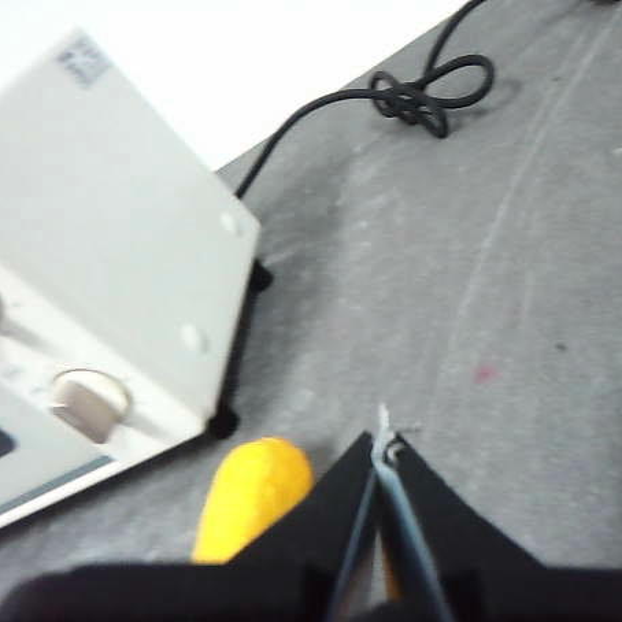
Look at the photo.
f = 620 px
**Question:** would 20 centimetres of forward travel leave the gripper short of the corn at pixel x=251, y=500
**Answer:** No

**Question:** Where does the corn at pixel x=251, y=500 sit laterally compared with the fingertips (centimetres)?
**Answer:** Roughly 5.5 centimetres to the left for the corn at pixel x=251, y=500.

